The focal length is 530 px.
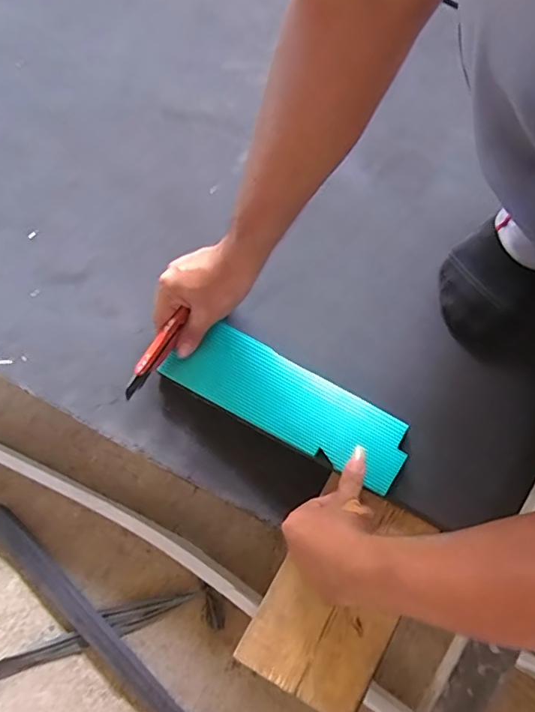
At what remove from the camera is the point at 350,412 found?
0.554 metres

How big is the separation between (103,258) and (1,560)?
16.17 inches

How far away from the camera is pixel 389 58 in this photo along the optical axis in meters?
0.410

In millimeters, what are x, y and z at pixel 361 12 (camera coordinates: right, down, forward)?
(64, -228, 379)

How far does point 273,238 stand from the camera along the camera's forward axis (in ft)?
1.738

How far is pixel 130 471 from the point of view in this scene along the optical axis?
72.0 cm

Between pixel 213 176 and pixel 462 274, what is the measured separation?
346 mm

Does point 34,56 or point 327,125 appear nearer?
point 327,125

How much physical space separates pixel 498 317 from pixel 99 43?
65.5 cm

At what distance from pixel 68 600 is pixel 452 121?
0.746m

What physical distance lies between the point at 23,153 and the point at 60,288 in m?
0.215

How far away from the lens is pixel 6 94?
0.780 metres

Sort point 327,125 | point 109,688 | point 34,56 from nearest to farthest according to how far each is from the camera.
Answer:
point 327,125
point 109,688
point 34,56

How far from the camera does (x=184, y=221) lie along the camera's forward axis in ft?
2.311

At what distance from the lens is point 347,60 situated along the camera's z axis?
0.403 meters

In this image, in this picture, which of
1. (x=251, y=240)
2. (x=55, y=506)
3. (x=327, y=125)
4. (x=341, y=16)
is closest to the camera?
(x=341, y=16)

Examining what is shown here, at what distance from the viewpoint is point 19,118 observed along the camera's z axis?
30.07 inches

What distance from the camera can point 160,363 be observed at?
23.51 inches

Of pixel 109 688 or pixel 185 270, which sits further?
pixel 109 688

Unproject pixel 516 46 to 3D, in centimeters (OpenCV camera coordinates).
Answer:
(11.5, -14.1, 25.5)

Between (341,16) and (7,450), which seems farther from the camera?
(7,450)

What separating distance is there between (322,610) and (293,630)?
35 mm

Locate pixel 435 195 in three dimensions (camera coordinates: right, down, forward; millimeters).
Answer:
(198, -186, 636)
